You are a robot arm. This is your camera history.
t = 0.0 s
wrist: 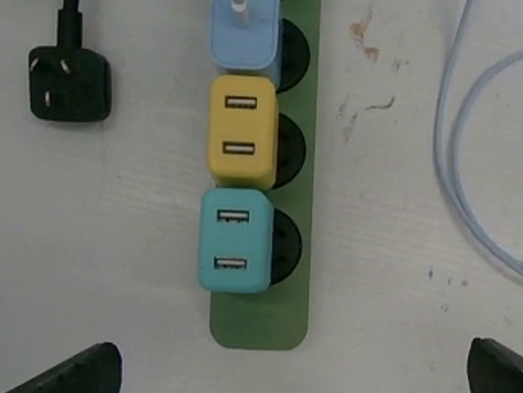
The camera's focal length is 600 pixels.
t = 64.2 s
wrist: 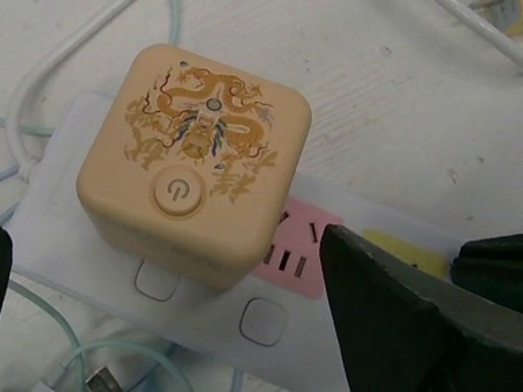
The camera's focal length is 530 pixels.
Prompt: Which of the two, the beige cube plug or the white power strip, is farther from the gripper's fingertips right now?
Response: The white power strip

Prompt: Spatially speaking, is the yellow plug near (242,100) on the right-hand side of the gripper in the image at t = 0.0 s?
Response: No

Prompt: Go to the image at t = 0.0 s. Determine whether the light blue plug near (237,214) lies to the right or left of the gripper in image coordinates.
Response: Left

